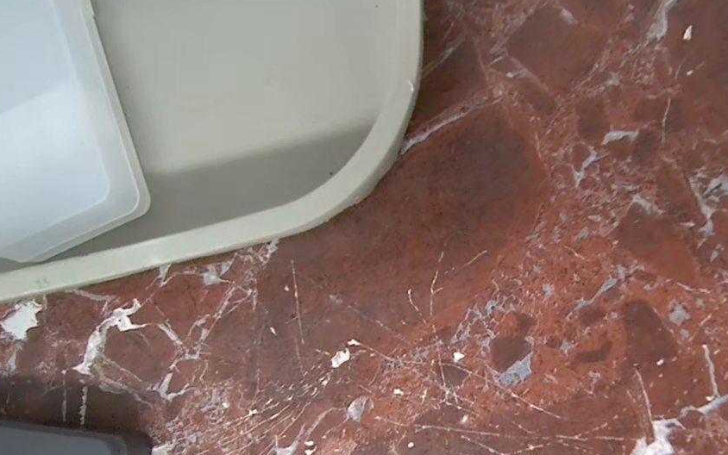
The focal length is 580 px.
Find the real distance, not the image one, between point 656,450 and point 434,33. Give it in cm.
19.3 cm.
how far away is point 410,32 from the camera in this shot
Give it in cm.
20.4 cm.
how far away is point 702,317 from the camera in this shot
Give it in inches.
8.5 in.
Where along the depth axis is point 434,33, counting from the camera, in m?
0.268 m.
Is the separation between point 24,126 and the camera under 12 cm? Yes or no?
No.
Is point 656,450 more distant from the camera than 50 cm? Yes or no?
No.
